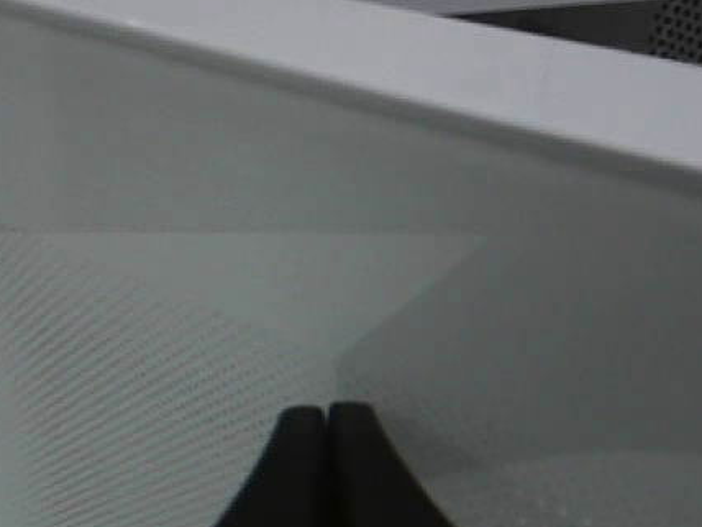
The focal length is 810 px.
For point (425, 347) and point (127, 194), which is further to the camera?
point (127, 194)

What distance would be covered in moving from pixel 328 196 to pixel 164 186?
32 mm

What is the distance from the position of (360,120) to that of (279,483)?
0.152 ft

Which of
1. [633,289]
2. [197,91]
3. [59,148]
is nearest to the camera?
[633,289]

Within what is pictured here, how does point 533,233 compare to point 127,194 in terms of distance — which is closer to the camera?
point 533,233

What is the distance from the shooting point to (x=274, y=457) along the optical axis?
10.0cm

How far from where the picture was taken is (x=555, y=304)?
99 mm

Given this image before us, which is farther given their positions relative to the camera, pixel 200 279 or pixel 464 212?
pixel 200 279

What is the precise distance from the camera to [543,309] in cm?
10.0

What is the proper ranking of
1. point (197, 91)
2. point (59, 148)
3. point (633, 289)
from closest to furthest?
1. point (633, 289)
2. point (197, 91)
3. point (59, 148)

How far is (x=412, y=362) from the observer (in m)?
0.114

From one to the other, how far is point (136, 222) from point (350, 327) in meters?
0.043

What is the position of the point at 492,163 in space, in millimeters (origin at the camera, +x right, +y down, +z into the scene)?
(17, -12, 97)

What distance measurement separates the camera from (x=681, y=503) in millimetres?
101

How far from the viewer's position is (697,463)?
0.320 ft

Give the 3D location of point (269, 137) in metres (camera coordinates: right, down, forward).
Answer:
(-0.011, -0.018, 0.113)

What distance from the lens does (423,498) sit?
0.294ft

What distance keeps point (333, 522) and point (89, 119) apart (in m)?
0.075

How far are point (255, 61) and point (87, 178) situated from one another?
4.4 cm

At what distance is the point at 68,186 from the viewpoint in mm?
141

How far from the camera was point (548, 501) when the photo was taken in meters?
0.111

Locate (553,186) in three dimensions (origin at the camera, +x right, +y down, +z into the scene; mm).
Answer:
(23, -9, 94)
